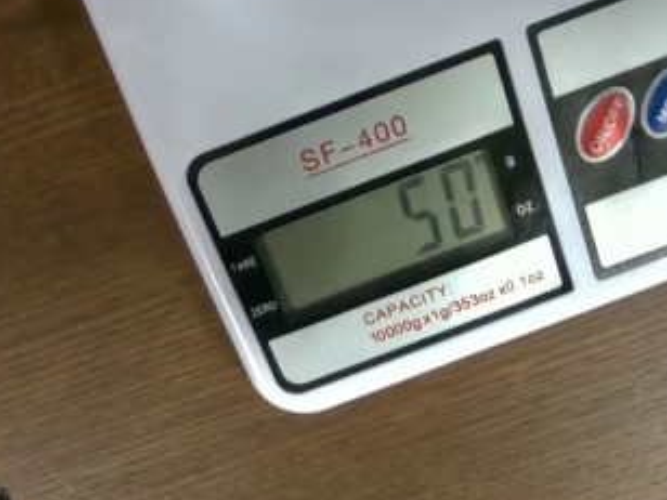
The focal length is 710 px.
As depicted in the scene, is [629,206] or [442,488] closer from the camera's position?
[629,206]

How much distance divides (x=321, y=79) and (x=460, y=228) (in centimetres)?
4.3

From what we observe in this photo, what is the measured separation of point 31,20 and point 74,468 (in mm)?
108

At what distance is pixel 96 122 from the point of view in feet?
0.550

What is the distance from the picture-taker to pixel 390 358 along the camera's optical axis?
0.157 meters

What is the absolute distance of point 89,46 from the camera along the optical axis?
166 mm

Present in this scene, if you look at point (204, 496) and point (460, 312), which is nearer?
point (460, 312)

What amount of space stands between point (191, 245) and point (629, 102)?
0.096 metres

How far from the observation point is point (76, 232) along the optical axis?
6.71 inches

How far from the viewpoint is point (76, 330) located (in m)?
0.173

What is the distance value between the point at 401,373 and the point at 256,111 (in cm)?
6.5

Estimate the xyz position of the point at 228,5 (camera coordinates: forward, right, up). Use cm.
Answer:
(14.0, -2.0, 4.8)

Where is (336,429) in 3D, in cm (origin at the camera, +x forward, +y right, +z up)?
(17.5, 0.1, -4.5)

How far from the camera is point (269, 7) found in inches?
5.54

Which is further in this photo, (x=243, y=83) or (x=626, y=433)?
(x=626, y=433)

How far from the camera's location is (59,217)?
17.0 cm

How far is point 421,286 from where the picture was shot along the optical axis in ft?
0.503

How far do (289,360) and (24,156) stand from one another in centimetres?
7.9

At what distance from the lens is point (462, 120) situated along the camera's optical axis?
0.479 ft

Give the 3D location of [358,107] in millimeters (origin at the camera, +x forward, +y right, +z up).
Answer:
(145, 5, 29)
